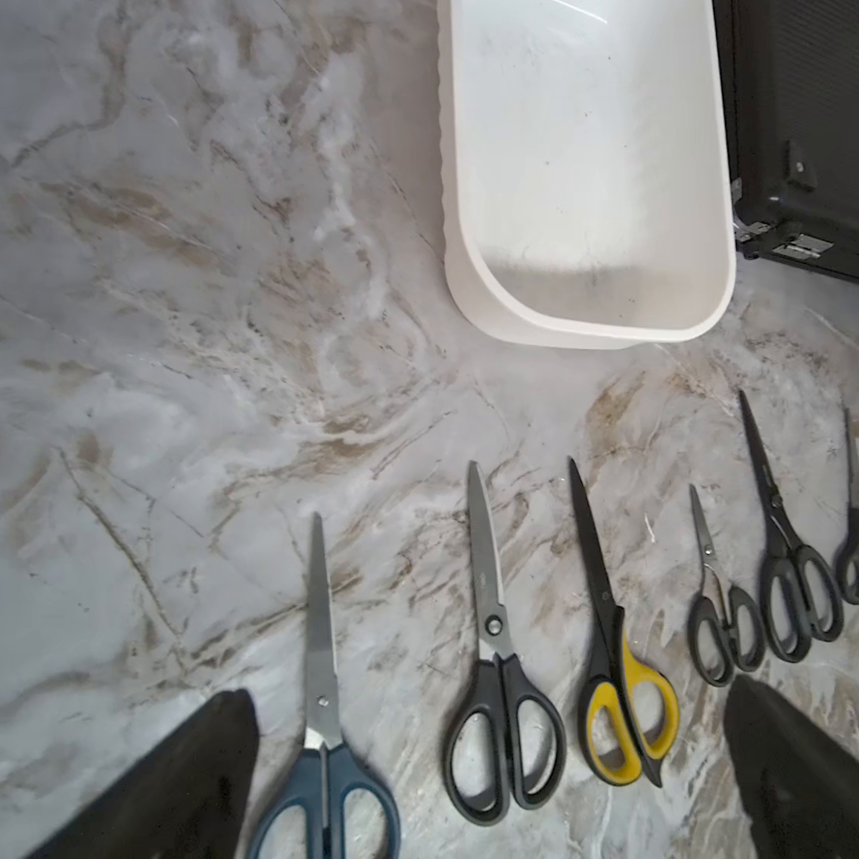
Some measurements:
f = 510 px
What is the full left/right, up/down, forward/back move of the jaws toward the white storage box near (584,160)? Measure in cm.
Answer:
5.9 right, 7.9 up, 30.5 forward
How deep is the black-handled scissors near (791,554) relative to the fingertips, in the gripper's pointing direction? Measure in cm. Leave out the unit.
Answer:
21.5
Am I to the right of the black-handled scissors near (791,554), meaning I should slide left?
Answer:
No.
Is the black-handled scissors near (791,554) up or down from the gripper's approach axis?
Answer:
down
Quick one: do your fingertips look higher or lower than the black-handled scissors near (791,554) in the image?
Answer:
Lower.
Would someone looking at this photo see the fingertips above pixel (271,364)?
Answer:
No.
